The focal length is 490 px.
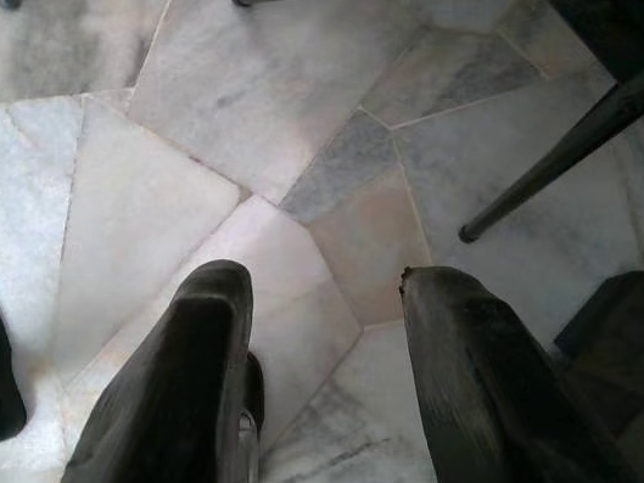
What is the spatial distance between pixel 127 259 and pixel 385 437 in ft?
1.353

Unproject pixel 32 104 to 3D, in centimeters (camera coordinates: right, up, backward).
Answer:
(-37.3, 17.7, -61.0)

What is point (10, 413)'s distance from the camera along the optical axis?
574mm

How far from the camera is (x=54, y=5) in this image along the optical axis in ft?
2.017

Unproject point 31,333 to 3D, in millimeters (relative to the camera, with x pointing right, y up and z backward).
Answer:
(-372, -118, -601)

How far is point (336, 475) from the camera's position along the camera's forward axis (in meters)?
0.639

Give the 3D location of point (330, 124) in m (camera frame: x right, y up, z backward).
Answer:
(0.011, 0.156, -0.659)

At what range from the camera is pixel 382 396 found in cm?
65.1

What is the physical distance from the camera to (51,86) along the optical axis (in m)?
0.613

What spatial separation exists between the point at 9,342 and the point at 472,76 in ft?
2.322

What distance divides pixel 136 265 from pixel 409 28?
0.484 metres

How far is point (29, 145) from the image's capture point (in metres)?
0.609

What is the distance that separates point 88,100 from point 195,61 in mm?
147

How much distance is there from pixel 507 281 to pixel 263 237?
1.116ft

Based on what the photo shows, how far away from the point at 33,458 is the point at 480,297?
70.1 centimetres

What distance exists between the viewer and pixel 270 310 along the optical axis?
640 millimetres

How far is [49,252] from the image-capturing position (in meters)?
0.608

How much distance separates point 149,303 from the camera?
0.622 metres
